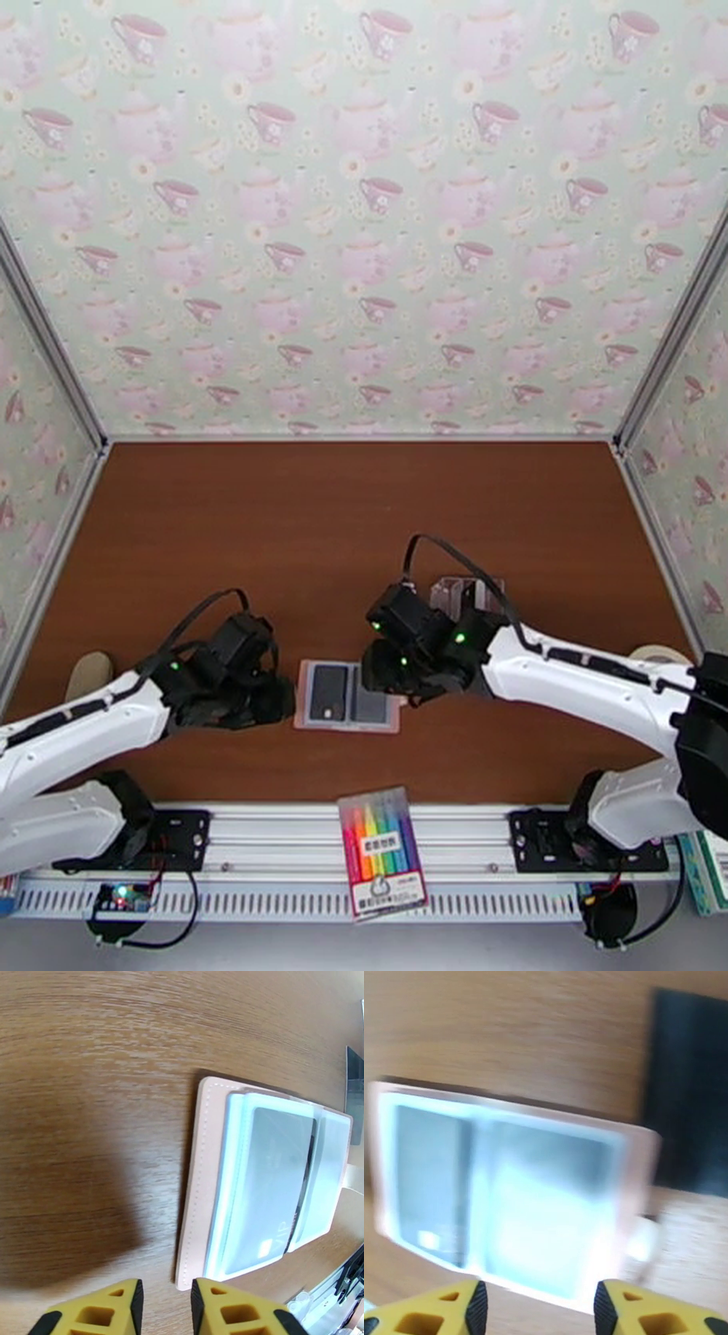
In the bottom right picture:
Q: Which way should I jog the tool to line it up with the black card at <701, 1097>, left or right?
A: right
Q: What's the approach-axis offset to the black card at <701, 1097> from the fingertips?
A: 5.9 cm
Q: image from the wrist: is it up or down to get on the black card at <701, 1097>
A: up
